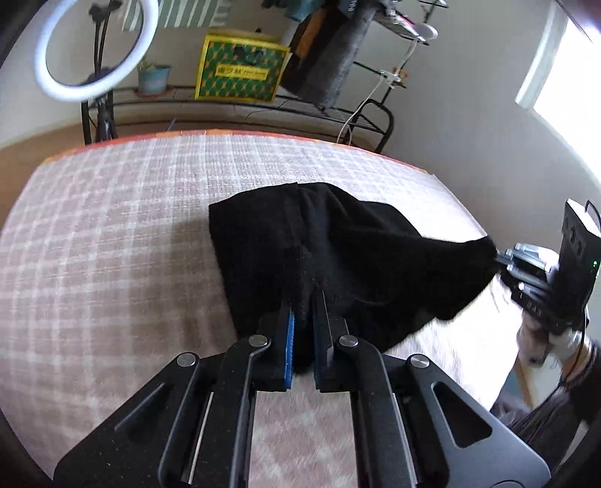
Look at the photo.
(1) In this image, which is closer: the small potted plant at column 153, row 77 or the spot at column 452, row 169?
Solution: small potted plant at column 153, row 77
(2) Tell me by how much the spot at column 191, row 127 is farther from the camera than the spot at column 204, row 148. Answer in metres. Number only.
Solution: 0.600
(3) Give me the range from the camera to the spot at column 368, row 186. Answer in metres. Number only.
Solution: 0.437
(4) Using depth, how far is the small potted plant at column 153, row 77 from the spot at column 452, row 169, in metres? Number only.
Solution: 1.648
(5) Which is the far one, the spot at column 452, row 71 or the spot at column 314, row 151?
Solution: spot at column 452, row 71
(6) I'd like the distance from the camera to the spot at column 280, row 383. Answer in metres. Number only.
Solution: 0.064
